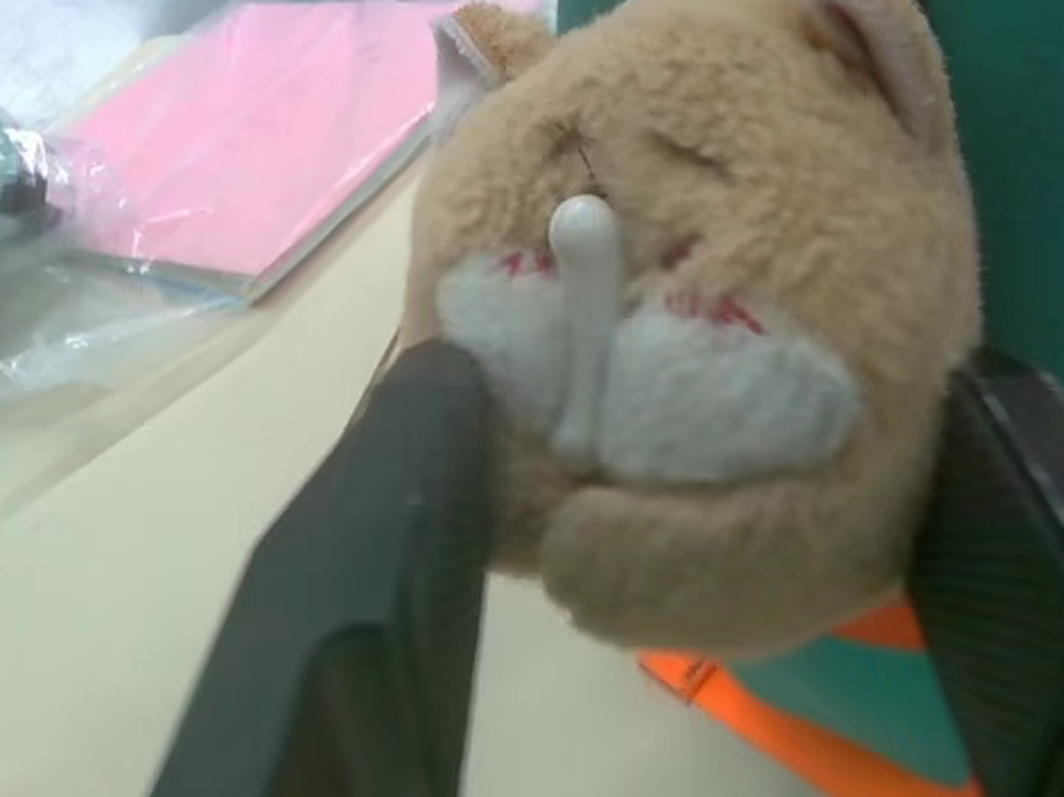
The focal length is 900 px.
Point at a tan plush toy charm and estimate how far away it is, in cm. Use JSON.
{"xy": [696, 226], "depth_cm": 8.2}
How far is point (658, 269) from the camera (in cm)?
8.3
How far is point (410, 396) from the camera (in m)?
0.08
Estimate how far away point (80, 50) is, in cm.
71.5
